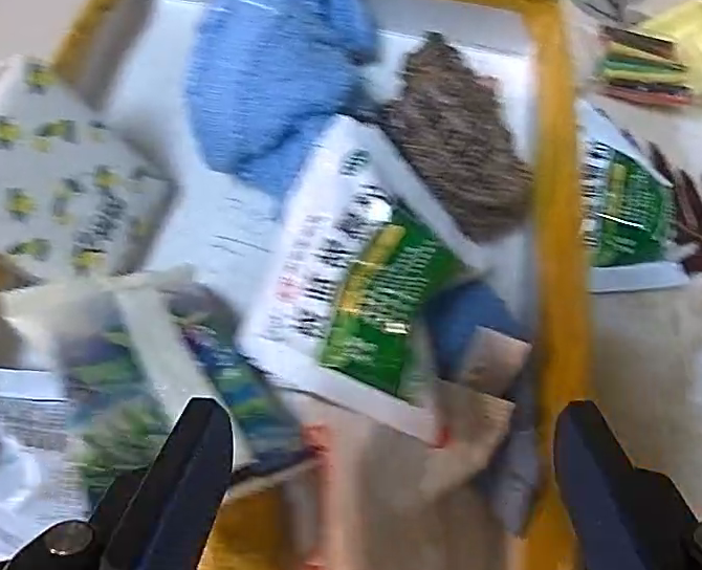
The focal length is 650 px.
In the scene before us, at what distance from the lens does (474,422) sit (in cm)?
18.6

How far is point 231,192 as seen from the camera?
236 mm

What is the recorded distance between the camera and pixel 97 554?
0.07m

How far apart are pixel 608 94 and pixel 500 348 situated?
15.2 cm

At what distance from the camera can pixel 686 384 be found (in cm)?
23.0

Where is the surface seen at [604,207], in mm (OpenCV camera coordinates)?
(98, -29, 236)

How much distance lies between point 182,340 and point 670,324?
18.5 cm

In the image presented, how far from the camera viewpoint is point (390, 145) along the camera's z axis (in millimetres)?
202

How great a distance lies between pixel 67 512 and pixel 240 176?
12.6 centimetres

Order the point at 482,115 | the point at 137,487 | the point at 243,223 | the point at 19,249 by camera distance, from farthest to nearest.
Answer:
the point at 243,223 > the point at 482,115 > the point at 19,249 > the point at 137,487

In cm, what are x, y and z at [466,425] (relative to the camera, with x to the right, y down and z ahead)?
(3.4, 4.2, 18.6)

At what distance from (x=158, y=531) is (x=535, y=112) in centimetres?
21.1

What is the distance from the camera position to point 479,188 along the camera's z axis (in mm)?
203

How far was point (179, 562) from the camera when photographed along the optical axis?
0.09 meters

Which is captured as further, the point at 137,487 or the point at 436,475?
the point at 436,475

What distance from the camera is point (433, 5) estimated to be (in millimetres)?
245

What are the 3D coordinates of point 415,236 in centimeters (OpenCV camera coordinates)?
(1.9, -1.4, 18.9)

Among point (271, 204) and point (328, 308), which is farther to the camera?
point (271, 204)

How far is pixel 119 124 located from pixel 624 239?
20.3cm

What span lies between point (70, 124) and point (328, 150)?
8.2 cm

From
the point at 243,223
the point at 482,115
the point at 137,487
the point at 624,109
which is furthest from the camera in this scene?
the point at 624,109

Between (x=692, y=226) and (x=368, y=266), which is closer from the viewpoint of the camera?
(x=368, y=266)

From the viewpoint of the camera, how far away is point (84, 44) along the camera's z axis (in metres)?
0.23
